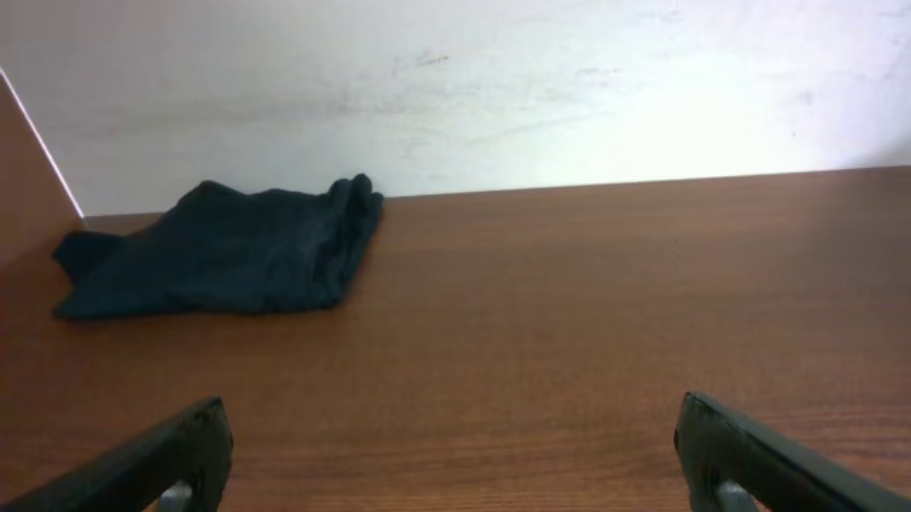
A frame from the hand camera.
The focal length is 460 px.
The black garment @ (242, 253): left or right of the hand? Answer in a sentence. In this image, the black garment @ (242, 253) sits on the gripper's left.
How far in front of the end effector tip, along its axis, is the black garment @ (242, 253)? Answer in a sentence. The black garment @ (242, 253) lies ahead of the gripper tips, along the gripper axis, by 35.8 centimeters.
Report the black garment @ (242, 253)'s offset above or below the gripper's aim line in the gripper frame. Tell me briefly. It's 13.5 centimeters down.
